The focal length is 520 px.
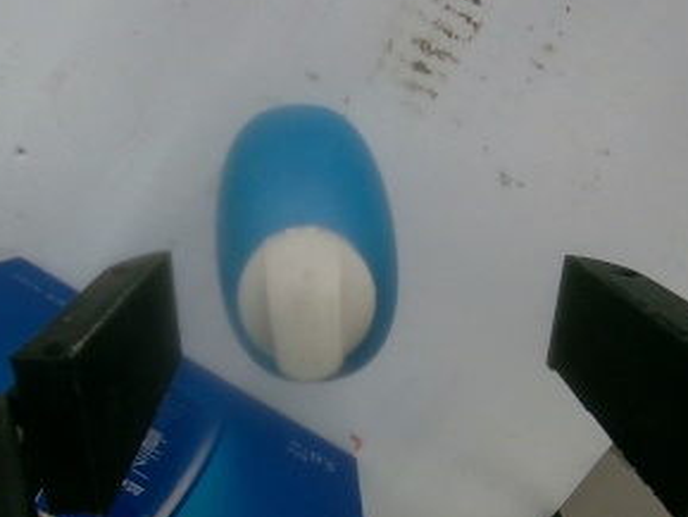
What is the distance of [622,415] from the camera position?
0.287ft

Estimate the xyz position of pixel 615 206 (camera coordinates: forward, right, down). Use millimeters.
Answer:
(316, 160, -31)

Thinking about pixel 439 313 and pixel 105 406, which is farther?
pixel 439 313

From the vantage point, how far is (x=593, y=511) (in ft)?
1.22

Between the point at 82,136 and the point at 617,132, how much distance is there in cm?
30.9

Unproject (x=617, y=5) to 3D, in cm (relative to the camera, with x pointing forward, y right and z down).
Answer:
(29.5, 15.1, -14.0)

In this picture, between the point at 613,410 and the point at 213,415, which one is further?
the point at 213,415

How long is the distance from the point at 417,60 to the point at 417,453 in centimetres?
24.3

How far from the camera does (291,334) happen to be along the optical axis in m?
0.11

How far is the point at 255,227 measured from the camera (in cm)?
13.0

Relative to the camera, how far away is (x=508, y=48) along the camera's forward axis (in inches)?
11.64

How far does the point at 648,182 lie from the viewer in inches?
12.39

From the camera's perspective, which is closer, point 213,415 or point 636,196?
point 213,415

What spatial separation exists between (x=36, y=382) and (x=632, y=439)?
9.0 cm

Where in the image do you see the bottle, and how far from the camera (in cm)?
[308, 220], 12.8 cm

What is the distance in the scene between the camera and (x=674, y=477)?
7.7 cm

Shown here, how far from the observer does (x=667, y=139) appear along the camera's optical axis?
1.019ft

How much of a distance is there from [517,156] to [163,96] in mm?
207
